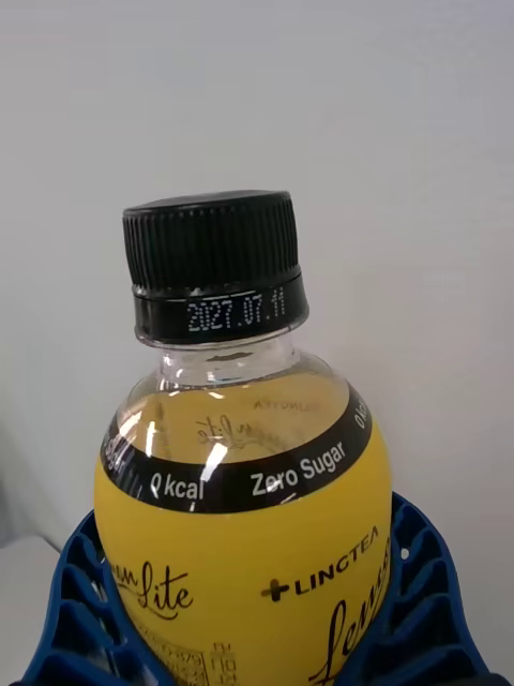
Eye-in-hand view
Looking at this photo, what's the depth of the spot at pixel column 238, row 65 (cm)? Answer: Approximately 18cm.
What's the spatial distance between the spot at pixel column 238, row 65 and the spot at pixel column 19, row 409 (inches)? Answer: That's roughly 19in.
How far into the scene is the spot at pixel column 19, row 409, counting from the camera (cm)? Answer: 51cm.
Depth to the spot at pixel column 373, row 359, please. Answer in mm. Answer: It's 199mm away.
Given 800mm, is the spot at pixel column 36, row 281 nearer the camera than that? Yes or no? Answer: Yes.
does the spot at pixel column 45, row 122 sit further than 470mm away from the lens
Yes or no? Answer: No.
